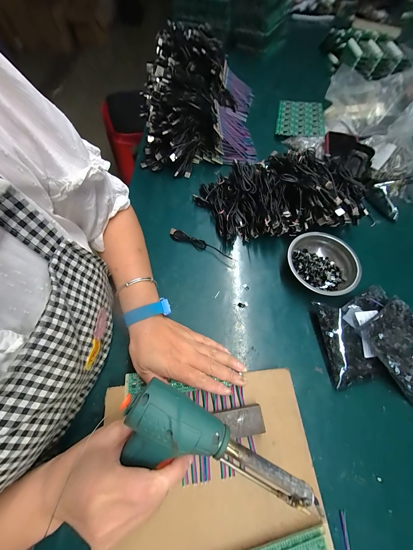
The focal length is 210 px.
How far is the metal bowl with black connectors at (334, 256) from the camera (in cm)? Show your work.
Opposite edges: (288, 263), (360, 264)
Actual size ≈ 13.8 cm
Size in pixels = √((360 - 288)² + (264 - 263)²) = 72 px
Depth = focal length × actual size / size in pixels = 210 × 13.8 / 72 = 40.2 cm
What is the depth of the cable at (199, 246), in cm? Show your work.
Opposite edges: (169, 236), (236, 261)
Actual size ≈ 14.4 cm
Size in pixels = √((236 - 169)² + (261 - 236)²) = 72 px
Depth = focal length × actual size / size in pixels = 210 × 14.4 / 72 = 42.0 cm
